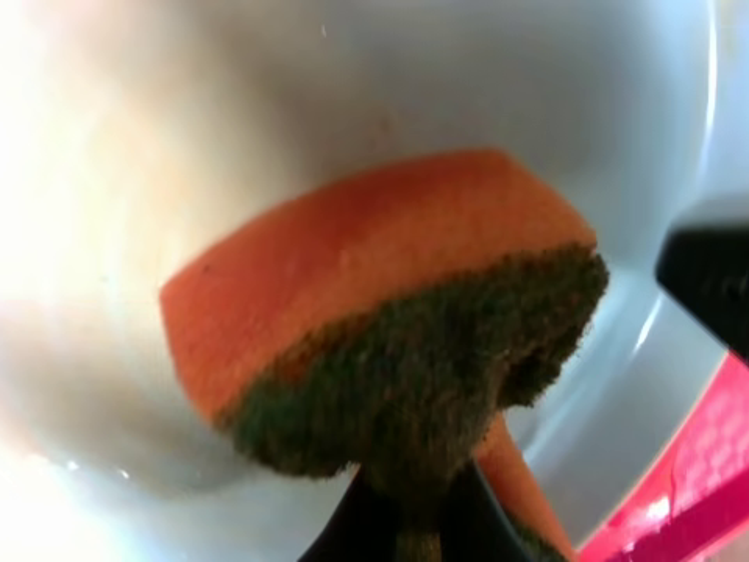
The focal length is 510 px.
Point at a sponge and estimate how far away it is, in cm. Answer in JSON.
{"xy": [378, 319], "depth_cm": 7.2}
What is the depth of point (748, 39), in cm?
11.1
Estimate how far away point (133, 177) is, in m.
0.065
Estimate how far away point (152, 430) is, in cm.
8.2
